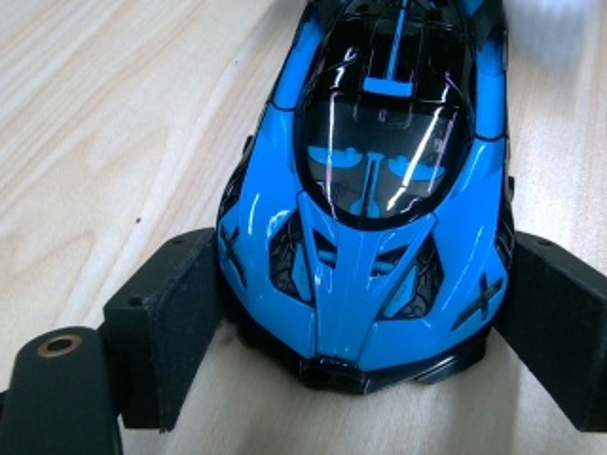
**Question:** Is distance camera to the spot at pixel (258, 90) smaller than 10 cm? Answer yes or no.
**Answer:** no

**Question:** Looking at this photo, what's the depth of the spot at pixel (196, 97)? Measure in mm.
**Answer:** 146 mm

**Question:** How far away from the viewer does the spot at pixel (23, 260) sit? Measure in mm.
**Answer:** 122 mm

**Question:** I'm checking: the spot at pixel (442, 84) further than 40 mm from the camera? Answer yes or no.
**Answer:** yes

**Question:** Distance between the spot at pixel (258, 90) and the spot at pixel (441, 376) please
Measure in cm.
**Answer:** 10.9 cm

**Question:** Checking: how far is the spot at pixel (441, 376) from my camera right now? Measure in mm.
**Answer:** 88 mm

